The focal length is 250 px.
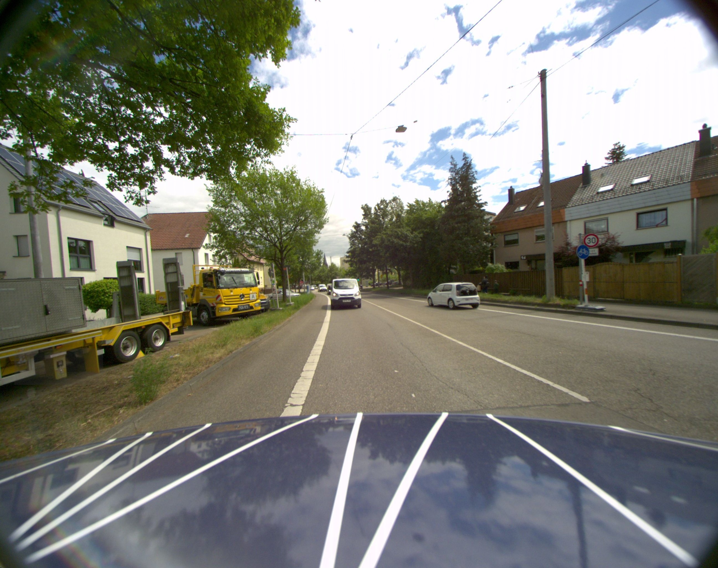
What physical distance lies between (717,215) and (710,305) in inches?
456

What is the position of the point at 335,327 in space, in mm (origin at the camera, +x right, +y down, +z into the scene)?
(-1011, 1596, 10000)

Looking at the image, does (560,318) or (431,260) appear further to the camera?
(431,260)

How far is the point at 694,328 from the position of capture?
720cm

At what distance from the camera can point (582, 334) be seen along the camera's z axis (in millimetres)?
7439

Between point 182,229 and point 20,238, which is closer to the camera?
point 20,238

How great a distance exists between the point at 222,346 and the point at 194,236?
34073 mm

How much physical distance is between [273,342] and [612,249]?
71.4 ft

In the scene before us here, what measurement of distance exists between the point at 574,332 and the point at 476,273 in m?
21.2

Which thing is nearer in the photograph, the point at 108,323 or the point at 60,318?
the point at 60,318

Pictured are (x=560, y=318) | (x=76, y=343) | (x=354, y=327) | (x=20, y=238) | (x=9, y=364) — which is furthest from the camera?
(x=20, y=238)

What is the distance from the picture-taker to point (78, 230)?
18.2 metres

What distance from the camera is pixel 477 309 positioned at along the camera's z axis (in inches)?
506

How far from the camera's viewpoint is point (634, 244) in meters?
17.7

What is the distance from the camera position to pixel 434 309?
49.7ft

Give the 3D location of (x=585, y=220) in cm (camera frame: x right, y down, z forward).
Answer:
(1760, -520, 1975)

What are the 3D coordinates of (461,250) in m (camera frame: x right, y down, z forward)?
(9.52, -3.36, 23.62)

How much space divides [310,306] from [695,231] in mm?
25457

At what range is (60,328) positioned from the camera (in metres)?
4.71

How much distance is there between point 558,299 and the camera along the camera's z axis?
12.0m

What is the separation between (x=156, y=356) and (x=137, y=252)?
23.0 meters

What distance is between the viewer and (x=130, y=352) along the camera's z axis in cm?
627

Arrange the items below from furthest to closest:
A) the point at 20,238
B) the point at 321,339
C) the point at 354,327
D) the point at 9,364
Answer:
the point at 20,238 → the point at 354,327 → the point at 321,339 → the point at 9,364
